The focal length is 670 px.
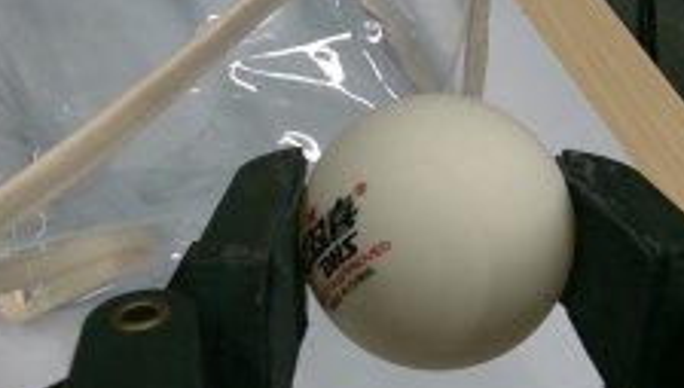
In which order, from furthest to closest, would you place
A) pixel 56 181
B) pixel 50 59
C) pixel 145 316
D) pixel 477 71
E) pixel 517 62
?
pixel 517 62, pixel 50 59, pixel 477 71, pixel 56 181, pixel 145 316

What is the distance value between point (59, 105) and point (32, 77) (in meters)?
0.021

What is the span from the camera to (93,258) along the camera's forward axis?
235 millimetres

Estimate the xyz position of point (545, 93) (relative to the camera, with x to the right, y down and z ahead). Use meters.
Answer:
(0.129, -0.064, 0.413)

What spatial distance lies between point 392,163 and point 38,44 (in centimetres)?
32.0

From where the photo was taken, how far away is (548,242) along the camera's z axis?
84mm

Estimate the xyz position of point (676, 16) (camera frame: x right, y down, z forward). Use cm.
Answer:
(74.9, -39.7, 142.6)

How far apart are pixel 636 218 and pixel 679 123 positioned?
43.3cm

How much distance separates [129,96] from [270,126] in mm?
207

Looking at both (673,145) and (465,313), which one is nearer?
(465,313)

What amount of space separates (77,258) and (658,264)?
20.1 cm

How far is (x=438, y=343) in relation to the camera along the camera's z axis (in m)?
0.085

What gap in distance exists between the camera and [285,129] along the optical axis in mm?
361

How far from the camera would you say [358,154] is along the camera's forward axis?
0.089 meters

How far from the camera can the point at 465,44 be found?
29.7cm

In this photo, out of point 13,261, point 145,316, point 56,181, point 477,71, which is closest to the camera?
point 145,316

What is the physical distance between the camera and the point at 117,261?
277 millimetres

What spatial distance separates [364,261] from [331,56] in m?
0.319

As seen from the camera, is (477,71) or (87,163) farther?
(477,71)

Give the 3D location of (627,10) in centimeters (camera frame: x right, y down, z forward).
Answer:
(62.6, -40.1, 140.1)

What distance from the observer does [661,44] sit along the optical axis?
137.8 centimetres

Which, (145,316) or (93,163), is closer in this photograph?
(145,316)

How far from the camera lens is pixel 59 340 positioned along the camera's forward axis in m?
0.292
